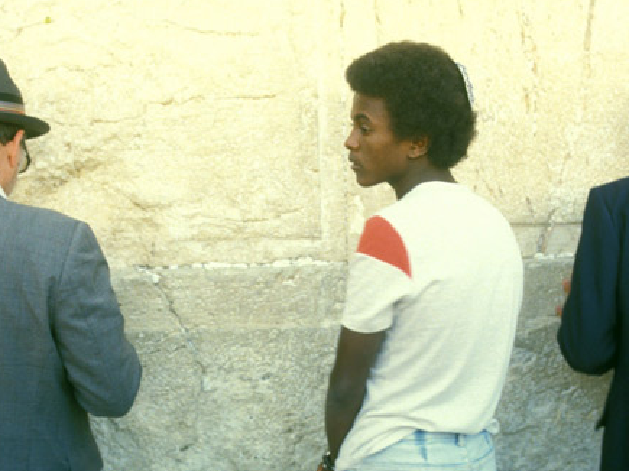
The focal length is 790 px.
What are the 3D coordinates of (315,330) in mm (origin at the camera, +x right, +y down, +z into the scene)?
(5, 317, 2655)

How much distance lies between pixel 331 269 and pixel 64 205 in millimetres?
906

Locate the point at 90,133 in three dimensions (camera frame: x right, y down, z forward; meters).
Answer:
(-0.73, -0.33, 2.60)

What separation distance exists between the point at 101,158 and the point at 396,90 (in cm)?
117

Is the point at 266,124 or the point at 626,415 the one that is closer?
the point at 626,415

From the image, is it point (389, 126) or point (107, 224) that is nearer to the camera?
point (389, 126)

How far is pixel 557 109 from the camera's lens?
8.89 feet

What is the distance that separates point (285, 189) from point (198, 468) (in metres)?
0.98

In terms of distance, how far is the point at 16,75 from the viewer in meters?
2.57

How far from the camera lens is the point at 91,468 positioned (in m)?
2.05

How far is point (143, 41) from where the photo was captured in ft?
8.43

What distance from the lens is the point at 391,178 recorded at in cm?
192

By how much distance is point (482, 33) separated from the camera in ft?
8.71

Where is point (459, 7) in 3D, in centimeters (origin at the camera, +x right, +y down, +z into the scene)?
(48, -76, 264)

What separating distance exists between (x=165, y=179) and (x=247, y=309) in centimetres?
51

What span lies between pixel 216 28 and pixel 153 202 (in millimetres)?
606

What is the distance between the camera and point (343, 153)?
2664mm

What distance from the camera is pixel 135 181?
2617 mm

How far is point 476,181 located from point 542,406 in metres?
0.82

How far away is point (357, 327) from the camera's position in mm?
1736
